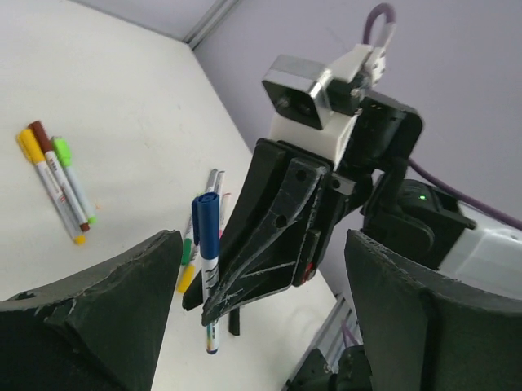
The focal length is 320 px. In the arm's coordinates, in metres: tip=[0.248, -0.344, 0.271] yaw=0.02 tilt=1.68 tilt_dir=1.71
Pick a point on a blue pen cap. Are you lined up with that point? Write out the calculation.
Blue pen cap: pixel (205, 205)
Where the gripper would land if lowered vertically: (40, 373)
Gap right in the image ~ -0.020 m (measured in the arm's xy plane; from this camera angle, the point appears right of the landing spot)
Gap up in the image ~ 0.021 m
Image right, in the arm's axes = (cos(yaw), sin(yaw)) = (cos(0.02), sin(0.02)) = (1.000, 0.020)
Image up, in the arm's axes = (-sin(yaw), cos(yaw)) = (-0.020, 1.000)
Move = gap right * image right + gap up * image up = -0.020 * (1.000, 0.020) + 0.021 * (-0.020, 1.000) = (-0.020, 0.021) m
Goal = tip + move = (0.248, -0.344) + (-0.020, 0.021) = (0.228, -0.323) m
Distance to move = sqrt((-0.020)**2 + 0.021**2) = 0.029 m
Lined up (within 0.02 m)? 0.029 >= 0.02, so no
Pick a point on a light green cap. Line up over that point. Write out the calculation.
Light green cap: pixel (62, 151)
Where the gripper would land if lowered vertically: (40, 373)
Gap right in the image ~ -0.095 m (measured in the arm's xy plane; from this camera angle, the point appears right of the landing spot)
Gap up in the image ~ 0.207 m
Image right, in the arm's axes = (cos(yaw), sin(yaw)) = (cos(0.02), sin(0.02)) = (1.000, 0.020)
Image up, in the arm's axes = (-sin(yaw), cos(yaw)) = (-0.020, 1.000)
Move = gap right * image right + gap up * image up = -0.095 * (1.000, 0.020) + 0.207 * (-0.020, 1.000) = (-0.099, 0.205) m
Goal = tip + move = (0.248, -0.344) + (-0.099, 0.205) = (0.149, -0.139) m
Distance to move = sqrt((-0.099)**2 + 0.205**2) = 0.228 m
Lined up before moving (within 0.02 m)? 0.228 >= 0.02, so no
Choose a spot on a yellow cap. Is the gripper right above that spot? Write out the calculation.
Yellow cap: pixel (26, 138)
Where the gripper would land if lowered vertically: (40, 373)
Gap right in the image ~ -0.129 m
Gap up in the image ~ 0.197 m
Image right, in the arm's axes = (cos(yaw), sin(yaw)) = (cos(0.02), sin(0.02)) = (1.000, 0.020)
Image up, in the arm's axes = (-sin(yaw), cos(yaw)) = (-0.020, 1.000)
Move = gap right * image right + gap up * image up = -0.129 * (1.000, 0.020) + 0.197 * (-0.020, 1.000) = (-0.133, 0.194) m
Goal = tip + move = (0.248, -0.344) + (-0.133, 0.194) = (0.115, -0.150) m
Distance to move = sqrt((-0.133)**2 + 0.194**2) = 0.235 m
Lined up (within 0.02 m)? 0.235 >= 0.02, so no
